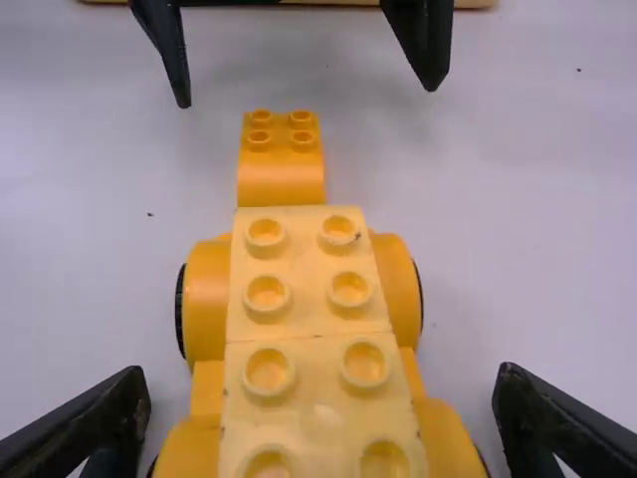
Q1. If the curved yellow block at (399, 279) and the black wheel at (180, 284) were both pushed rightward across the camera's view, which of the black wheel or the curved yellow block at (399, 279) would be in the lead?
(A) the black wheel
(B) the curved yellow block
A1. (B)

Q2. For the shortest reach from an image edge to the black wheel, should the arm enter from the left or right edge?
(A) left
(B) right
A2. (A)

